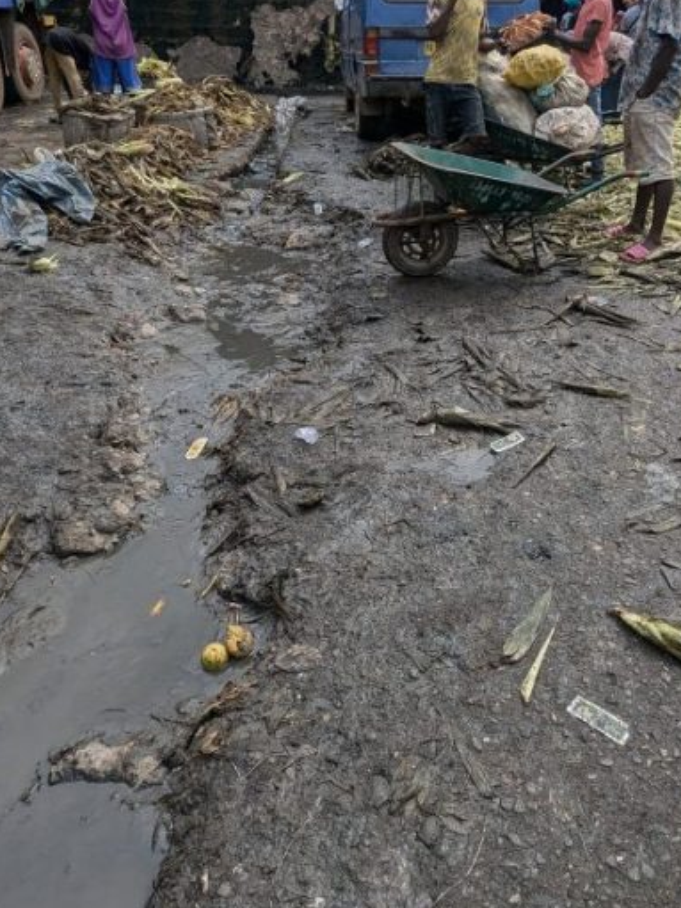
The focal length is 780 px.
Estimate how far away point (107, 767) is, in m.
2.27
